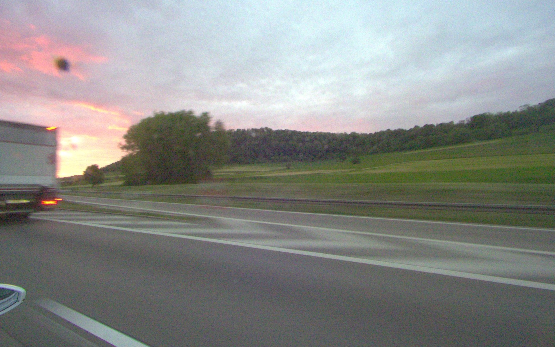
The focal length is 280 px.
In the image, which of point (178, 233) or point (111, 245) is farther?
point (178, 233)

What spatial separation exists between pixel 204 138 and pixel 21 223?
209 ft

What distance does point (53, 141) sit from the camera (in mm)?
11062

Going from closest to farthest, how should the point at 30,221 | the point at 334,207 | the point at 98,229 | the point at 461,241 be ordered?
the point at 461,241
the point at 98,229
the point at 30,221
the point at 334,207

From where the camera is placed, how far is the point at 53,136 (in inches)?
436

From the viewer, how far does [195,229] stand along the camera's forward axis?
9.68 metres

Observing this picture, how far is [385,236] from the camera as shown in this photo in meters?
8.21

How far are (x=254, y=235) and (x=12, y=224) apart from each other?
10.2 m

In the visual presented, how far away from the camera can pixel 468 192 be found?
636 inches

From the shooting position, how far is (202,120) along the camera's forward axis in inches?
2839

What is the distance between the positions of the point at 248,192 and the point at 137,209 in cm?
1150

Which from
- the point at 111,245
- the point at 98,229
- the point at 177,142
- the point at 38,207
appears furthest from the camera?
the point at 177,142

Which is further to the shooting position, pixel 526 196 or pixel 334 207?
pixel 334 207

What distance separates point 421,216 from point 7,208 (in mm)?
18515

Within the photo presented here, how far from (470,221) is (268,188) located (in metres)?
17.9

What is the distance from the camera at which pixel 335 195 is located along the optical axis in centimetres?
2094

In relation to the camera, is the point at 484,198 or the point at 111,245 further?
the point at 484,198

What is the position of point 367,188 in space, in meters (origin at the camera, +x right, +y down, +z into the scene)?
(6.45, 1.04, 20.47)

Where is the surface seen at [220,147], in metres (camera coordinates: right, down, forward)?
(-14.45, -6.31, 72.65)

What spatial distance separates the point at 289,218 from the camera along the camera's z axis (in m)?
13.1

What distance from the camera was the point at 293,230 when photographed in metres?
9.44

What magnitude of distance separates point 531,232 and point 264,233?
8.62 metres

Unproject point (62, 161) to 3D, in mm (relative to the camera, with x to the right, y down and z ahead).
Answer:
(-8496, -452, 11259)
